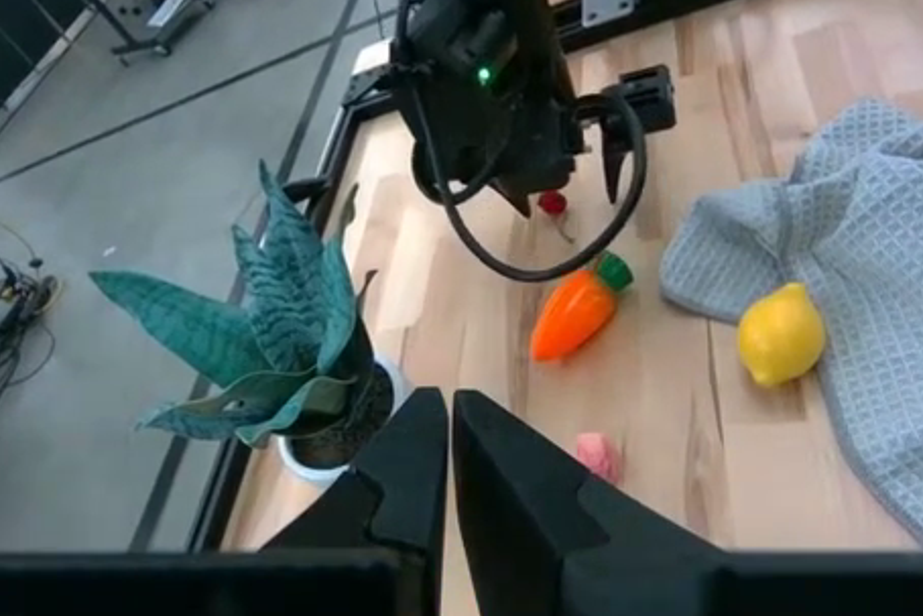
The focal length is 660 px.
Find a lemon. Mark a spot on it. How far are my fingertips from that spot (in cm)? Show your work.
Where the fingertips would meet: at (448, 415), depth ≈ 11.0 cm
Lemon: at (781, 326), depth ≈ 36.6 cm
Ahead = object depth − fingertip depth = 36.6 − 11.0 = 25.6 cm
Right of the fingertips ≈ 21.0 cm
Down from the fingertips ≈ -0.4 cm
Distance = √(ahead² + right² + down²) = √(25.6² + 21.0² + (-0.4)²) = 33.1 cm
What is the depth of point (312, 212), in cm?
70.8
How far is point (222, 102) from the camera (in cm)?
318.4
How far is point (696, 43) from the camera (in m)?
0.598
